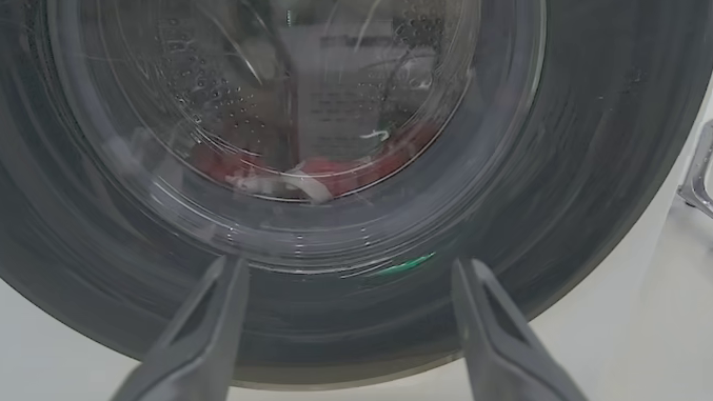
[request] Is the spot at <542, 305> more remote from the camera than the spot at <636, 67>? Write 1 for yes and 0 for no.
[reply] 1
[request] Report the depth value at the spot at <649, 136>.
[reply] Looks like 31.0cm.
[request] Which is nearer in depth, the spot at <292, 387> or the spot at <659, 17>?
[reply] The spot at <659, 17> sits closer.
[request] Distance of the spot at <119, 68> from the lens?
[reply] Estimated at 33.0cm.
